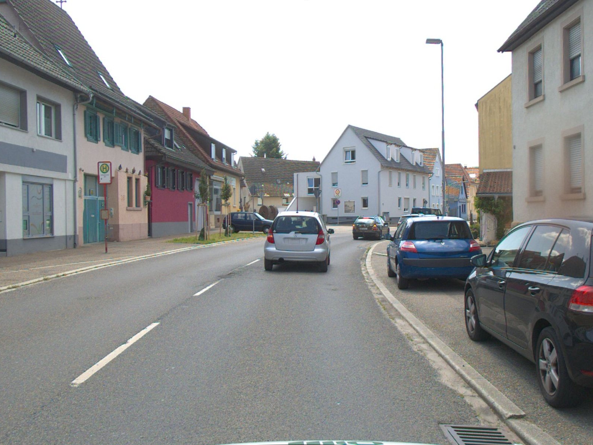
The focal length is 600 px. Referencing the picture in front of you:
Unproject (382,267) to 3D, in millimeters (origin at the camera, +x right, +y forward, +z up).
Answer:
(2550, 17667, -1266)

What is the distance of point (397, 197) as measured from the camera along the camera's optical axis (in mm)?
72993

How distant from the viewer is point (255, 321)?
8604 millimetres

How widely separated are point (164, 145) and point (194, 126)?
61.8 feet

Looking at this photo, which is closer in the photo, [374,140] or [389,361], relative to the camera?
[389,361]

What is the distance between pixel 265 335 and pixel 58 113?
715 inches

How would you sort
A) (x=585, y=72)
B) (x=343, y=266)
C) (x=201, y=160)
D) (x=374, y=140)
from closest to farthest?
(x=585, y=72) → (x=343, y=266) → (x=201, y=160) → (x=374, y=140)

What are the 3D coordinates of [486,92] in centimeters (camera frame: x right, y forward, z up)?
(974, 3049, 636)

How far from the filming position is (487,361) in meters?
6.25

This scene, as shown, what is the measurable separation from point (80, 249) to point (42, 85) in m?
5.92

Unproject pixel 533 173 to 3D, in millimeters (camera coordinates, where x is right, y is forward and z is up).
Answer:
(7539, 18918, 1477)

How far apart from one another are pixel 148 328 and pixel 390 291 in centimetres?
561

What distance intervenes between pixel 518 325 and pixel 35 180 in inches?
751

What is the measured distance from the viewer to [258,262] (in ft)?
61.0

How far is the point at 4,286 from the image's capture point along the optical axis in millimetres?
12275

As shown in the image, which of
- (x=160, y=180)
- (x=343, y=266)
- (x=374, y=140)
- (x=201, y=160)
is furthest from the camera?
(x=374, y=140)

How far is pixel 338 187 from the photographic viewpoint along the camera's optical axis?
72947 mm

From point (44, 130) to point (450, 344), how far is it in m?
19.4

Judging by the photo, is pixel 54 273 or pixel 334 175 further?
pixel 334 175

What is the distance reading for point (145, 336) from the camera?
7.53m

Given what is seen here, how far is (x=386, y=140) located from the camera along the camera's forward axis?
70.7 meters

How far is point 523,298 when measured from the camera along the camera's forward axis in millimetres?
5472

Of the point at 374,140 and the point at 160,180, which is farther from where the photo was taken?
the point at 374,140
